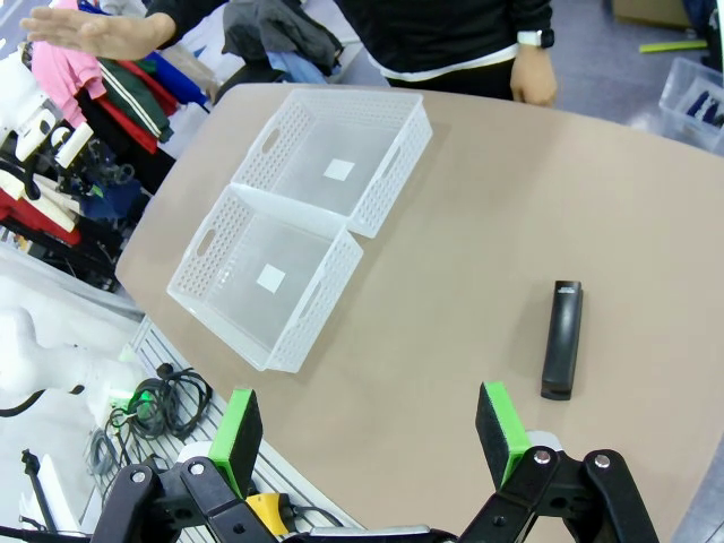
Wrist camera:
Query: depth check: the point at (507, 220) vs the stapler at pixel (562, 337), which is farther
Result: point at (507, 220)
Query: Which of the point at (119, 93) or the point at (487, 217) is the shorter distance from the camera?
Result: point at (487, 217)
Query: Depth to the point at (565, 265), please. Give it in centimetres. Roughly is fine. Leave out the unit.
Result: 42
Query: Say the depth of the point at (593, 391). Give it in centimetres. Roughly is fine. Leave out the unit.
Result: 36
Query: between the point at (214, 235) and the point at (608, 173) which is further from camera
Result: point at (214, 235)
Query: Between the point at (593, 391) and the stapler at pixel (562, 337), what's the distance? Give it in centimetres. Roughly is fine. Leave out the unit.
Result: 7
